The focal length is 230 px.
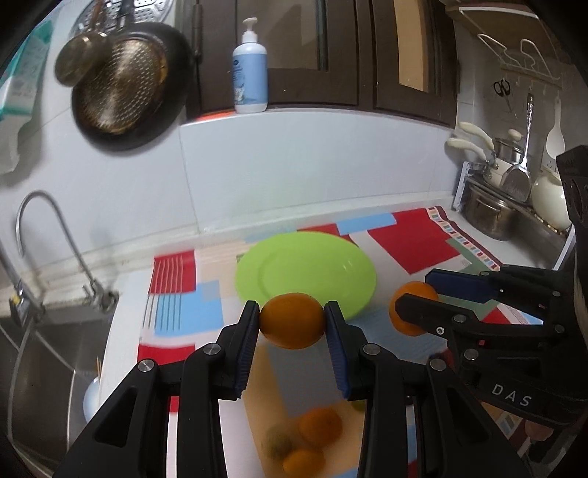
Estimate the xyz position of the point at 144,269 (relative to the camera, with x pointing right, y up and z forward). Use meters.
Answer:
(-0.296, -0.040, 0.386)

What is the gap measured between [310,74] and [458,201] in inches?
21.82

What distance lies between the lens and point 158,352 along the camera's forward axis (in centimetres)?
23.7

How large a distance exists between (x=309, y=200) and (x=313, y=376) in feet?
1.08

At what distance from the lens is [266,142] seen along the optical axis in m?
0.36

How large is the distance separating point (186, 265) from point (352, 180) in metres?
0.37

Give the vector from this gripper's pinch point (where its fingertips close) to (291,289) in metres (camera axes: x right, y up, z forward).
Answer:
(0.000, -0.025, 0.206)

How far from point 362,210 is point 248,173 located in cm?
26.1

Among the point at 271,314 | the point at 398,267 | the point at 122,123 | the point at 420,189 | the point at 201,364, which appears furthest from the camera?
the point at 420,189

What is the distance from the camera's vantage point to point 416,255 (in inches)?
15.73

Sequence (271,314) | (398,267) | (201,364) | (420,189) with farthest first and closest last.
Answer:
(420,189), (398,267), (271,314), (201,364)

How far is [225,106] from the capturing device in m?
0.35

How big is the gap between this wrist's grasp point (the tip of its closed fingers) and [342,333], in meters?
0.05

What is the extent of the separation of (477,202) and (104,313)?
0.92m

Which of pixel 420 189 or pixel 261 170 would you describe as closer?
pixel 261 170

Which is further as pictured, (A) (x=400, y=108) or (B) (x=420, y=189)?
(B) (x=420, y=189)

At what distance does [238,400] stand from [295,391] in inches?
2.50

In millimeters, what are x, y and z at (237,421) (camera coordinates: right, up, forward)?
(-57, -180, 180)

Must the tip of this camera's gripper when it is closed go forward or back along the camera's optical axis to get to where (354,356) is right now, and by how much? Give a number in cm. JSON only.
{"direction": "back", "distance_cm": 5.4}

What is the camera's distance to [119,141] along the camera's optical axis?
0.25 metres

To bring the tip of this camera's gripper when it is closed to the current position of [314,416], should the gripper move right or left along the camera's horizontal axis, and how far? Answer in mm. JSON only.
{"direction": "right", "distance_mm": 20}

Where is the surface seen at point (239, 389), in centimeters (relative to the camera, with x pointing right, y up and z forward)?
(-1.8, -4.9, 6.6)

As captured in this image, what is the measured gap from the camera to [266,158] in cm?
37.2

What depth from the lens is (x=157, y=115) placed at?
244mm

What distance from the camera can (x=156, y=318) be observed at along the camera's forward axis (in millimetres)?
279

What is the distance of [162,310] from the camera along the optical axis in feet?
0.97

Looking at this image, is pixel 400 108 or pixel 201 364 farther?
pixel 400 108
